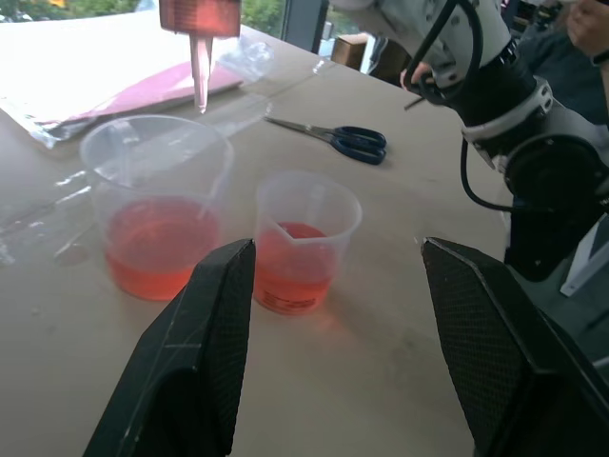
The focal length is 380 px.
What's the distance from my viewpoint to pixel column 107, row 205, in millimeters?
~236 mm

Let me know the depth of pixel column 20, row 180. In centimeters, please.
~33.3 cm

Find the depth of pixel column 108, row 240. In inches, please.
~10.3 in

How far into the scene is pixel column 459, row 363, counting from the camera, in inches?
~3.1 in

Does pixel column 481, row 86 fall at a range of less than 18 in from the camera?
yes

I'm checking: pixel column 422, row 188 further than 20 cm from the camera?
yes

